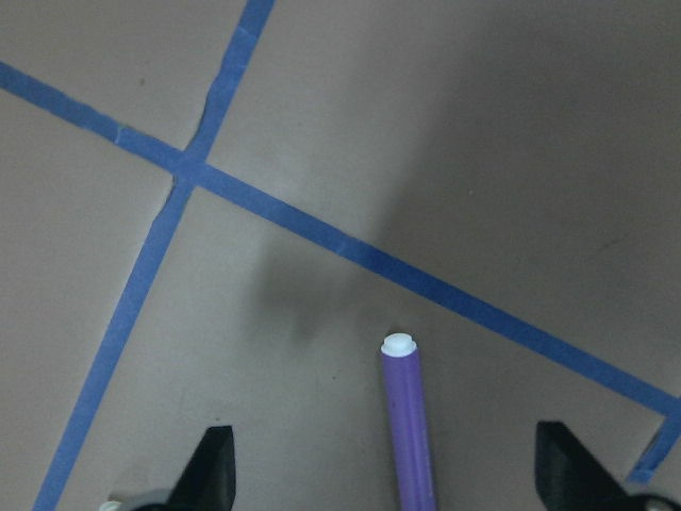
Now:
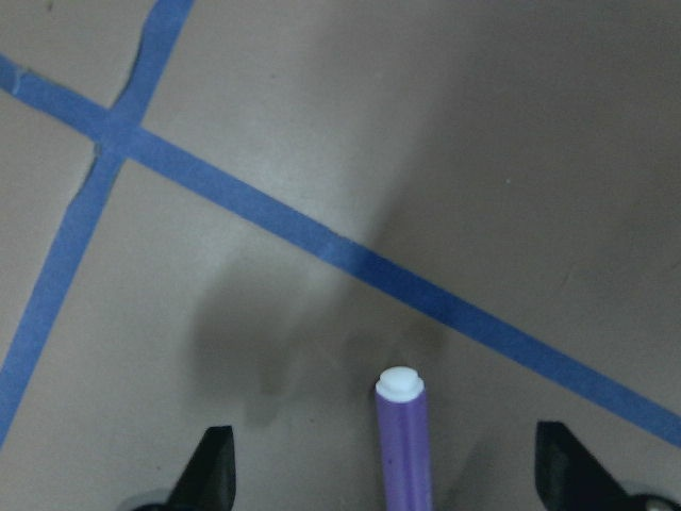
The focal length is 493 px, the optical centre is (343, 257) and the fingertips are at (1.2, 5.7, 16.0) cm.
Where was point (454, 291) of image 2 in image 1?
[437, 275]
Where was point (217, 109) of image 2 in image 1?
[261, 147]
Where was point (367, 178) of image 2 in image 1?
[369, 193]
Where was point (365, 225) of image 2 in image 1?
[368, 228]
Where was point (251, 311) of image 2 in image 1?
[285, 294]
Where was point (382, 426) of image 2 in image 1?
[387, 378]
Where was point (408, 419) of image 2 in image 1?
[406, 373]
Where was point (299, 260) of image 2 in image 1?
[321, 255]
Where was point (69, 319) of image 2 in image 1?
[153, 305]
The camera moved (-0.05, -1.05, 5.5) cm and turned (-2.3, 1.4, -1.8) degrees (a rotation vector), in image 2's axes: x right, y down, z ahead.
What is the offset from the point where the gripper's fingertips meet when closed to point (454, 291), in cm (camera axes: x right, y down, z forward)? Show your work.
In image 1: (437, 275)
Lens distortion: small
Without the rotation = (437, 275) rotated by (2.3, -1.4, 1.8) degrees = (424, 258)
Parallax in y = 258 - 291 = -33 px
Pixels from centre = 258 - 257 = 1 px
Depth = (focal length × move down - pixels from centre × move ahead) / parallax = (493 × (-1.05) - 1 × 5.5) / (-33) = (-517.65 - 5.5) / (-33) = -523.15 / (-33) = 15.9 cm
Right of the camera = (x - centre x) × depth / focal length = (454 - 343) × 15.9 / 493 = 3.6 cm
Down from the camera = (y - centre y) × depth / focal length = (291 - 257) × 15.9 / 493 = 1.1 cm
From the fingertips = (right, down, depth) - fingertips = (3.6, 1.1, 15.9) - (1.2, 5.7, 16.0) = (2.4, -4.6, -0.1) cm
Would closing now pinch that exact spot? no
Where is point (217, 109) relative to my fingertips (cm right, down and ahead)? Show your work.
In image 1: (261, 147)
Lens distortion: small
Without the rotation = (261, 147) rotated by (2.3, -1.4, 1.8) degrees = (252, 123)
Parallax in x = 252 - 217 = 35 px
Pixels from centre = 252 - 343 = -91 px
Depth = (focal length × move right - pixels from centre × move ahead) / parallax = (493 × (-0.05) - (-91) × 5.5) / 35 = (-24.65 - (-500.5)) / 35 = 475.85 / 35 = 13.6 cm
Right of the camera = (x - centre x) × depth / focal length = (217 - 343) × 13.6 / 493 = -3.5 cm
Down from the camera = (y - centre y) × depth / focal length = (109 - 257) × 13.6 / 493 = -4.1 cm
From the fingertips = (right, down, depth) - fingertips = (-3.5, -4.1, 13.6) - (1.2, 5.7, 16.0) = (-4.7, -9.8, -2.4) cm
Would closing now pinch that exact spot? no
